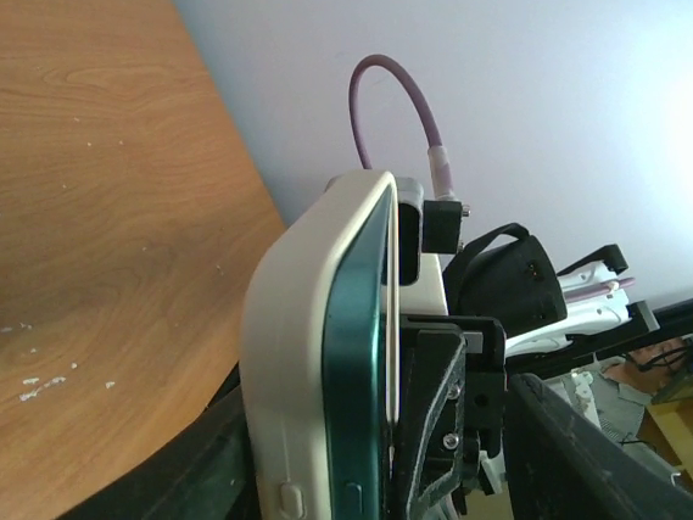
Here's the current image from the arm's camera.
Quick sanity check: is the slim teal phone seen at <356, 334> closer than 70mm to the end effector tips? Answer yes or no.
Yes.
